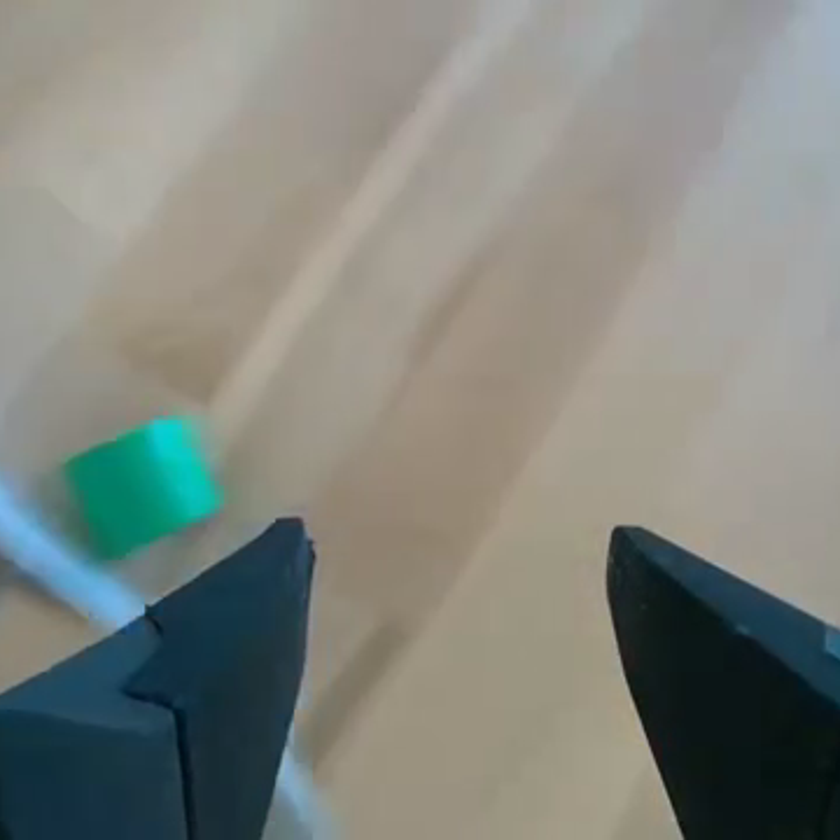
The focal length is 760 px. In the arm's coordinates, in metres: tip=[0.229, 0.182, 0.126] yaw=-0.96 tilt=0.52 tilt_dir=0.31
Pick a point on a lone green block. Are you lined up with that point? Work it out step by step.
Lone green block: pixel (143, 486)
Going straight down, the gripper lands at: (357, 548)
Offset right in the image ≈ -0.064 m
Offset up in the image ≈ 0.018 m
Image right, in the arm's axes = (cos(yaw), sin(yaw)) = (cos(-0.96), sin(-0.96)) = (0.574, -0.819)
Image up, in the arm's axes = (-sin(yaw), cos(yaw)) = (0.819, 0.574)
Move = offset right × image right + offset up × image up = -0.064 × (0.574, -0.819) + 0.018 × (0.819, 0.574) = (-0.022, 0.063) m
Target = tip + move = (0.229, 0.182) + (-0.022, 0.063) = (0.207, 0.245) m
Distance to move = √((-0.022)² + 0.063²) = 0.067 m
Lined up (within 0.02 m)? 0.067 ≥ 0.02, so no
